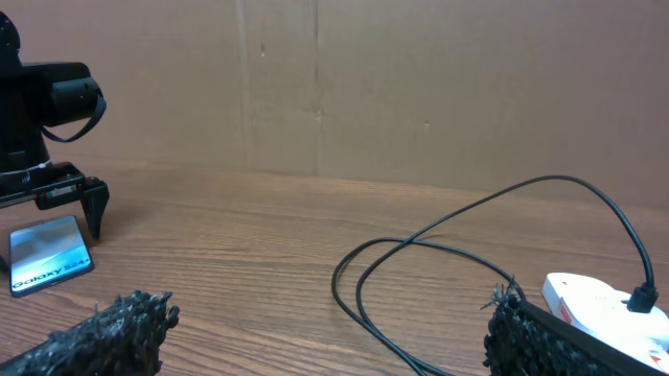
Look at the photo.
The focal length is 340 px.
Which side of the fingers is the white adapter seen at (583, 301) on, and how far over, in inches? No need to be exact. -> Right 8 inches.
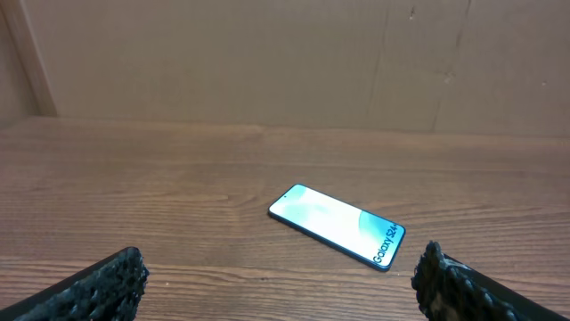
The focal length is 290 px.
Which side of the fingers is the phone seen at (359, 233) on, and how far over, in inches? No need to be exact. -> Right 3 inches.
